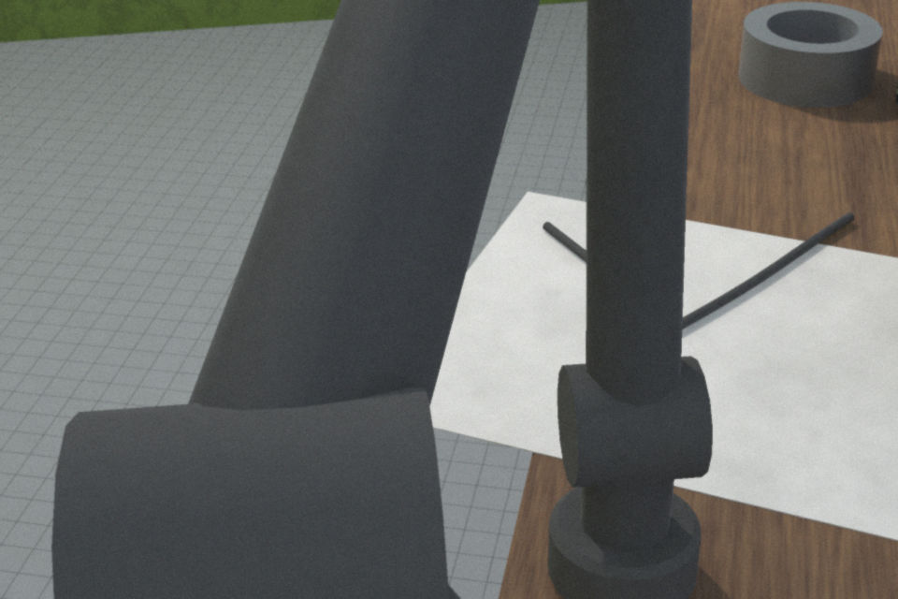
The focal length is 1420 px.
farther from camera: pixel (303, 85) than pixel (799, 89)? True or false?
=> true
depth of pixel (253, 545)
A rough figure will do.
=> approx. 9 inches
Compare pixel (814, 73) with pixel (739, 7): which one is closer to the camera?
=> pixel (814, 73)
camera to pixel (893, 523) distance pls
A rough figure will do.
=> approx. 29 inches
i need the depth for pixel (570, 339)
A rough figure will do.
=> approx. 35 inches
